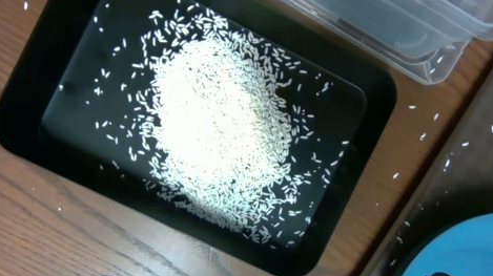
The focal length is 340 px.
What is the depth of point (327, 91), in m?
0.305
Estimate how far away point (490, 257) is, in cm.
31.8
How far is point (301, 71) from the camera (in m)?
0.302
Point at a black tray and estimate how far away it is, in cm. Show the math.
Pixel: (62, 146)
Edges: (35, 28), (357, 179)
Size in the image = sqrt((357 - 35)**2 + (179 - 28)**2) = 356 px
Actual size ~ 27.9 cm
Depth = focal length * actual size / size in the image = 340 * 27.9 / 356 = 26.6 cm
